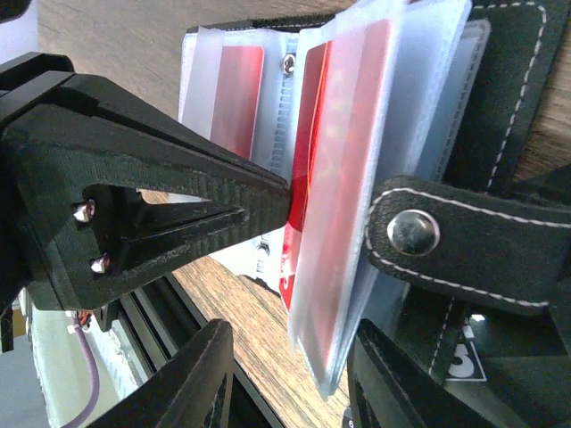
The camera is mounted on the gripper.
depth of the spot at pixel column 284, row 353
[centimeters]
approx. 14.6 cm
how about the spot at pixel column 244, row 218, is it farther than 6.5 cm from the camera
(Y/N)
Y
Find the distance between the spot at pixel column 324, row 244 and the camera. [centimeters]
approx. 9.4 cm
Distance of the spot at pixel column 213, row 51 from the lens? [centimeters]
approx. 13.7 cm
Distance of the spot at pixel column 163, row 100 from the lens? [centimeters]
approx. 20.4 cm
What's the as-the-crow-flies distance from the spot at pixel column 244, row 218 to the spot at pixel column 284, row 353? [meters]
approx. 0.065 m
